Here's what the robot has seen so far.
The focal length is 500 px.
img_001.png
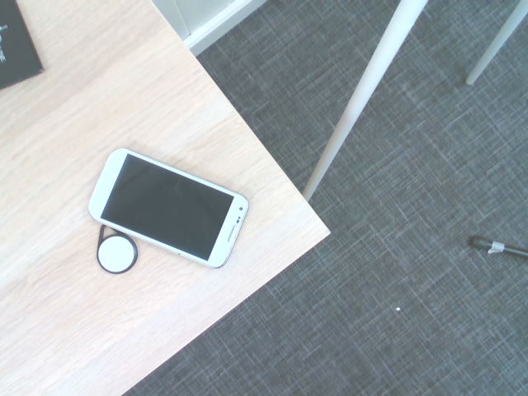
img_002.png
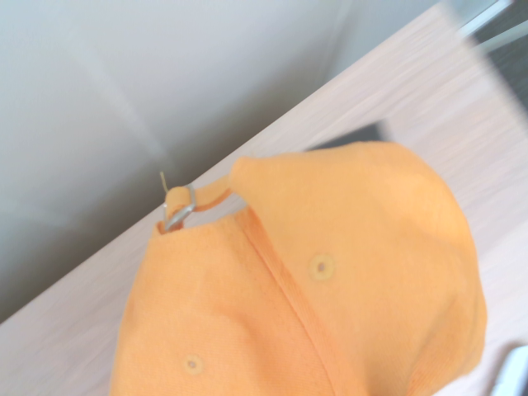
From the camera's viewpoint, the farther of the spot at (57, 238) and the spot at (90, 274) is the spot at (57, 238).
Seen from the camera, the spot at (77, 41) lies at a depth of 11.2 inches.
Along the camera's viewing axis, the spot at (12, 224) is 16.9 inches out.
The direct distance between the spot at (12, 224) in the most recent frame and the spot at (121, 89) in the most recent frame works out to 6.6 inches.
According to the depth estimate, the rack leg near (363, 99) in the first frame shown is 22.2 inches from the camera.
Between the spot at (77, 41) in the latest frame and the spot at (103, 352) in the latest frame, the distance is 8.8 inches.
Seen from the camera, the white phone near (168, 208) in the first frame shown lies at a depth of 17.4 inches.
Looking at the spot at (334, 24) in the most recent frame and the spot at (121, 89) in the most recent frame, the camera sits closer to the spot at (121, 89) in the most recent frame.
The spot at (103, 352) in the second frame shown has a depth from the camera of 14.8 inches.
